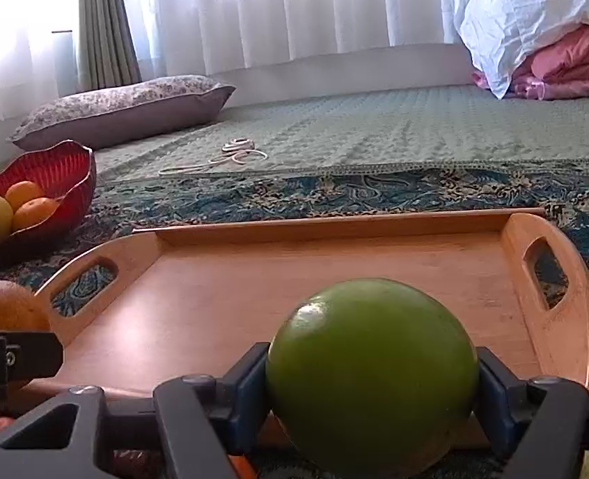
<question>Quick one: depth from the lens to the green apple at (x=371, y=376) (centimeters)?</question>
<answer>10.8 cm</answer>
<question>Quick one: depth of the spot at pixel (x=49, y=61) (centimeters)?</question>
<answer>163.9 cm</answer>
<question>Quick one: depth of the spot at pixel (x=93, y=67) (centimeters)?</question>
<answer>173.5 cm</answer>
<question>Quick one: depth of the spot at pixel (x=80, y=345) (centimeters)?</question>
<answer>33.8 cm</answer>
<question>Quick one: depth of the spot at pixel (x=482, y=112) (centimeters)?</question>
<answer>111.7 cm</answer>
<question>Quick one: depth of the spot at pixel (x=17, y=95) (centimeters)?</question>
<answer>149.6 cm</answer>
